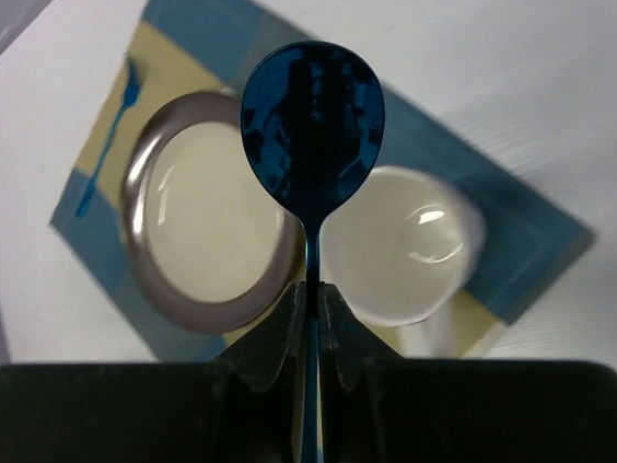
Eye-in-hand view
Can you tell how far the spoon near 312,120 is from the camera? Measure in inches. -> 4.5 in.
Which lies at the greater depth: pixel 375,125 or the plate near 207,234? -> The plate near 207,234 lies farther out.
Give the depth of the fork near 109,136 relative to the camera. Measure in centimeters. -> 49.7 cm, roughly.
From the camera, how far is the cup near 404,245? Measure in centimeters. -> Maybe 27.7 cm.
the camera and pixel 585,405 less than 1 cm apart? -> no
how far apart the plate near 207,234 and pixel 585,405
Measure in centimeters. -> They're about 40.7 cm apart.
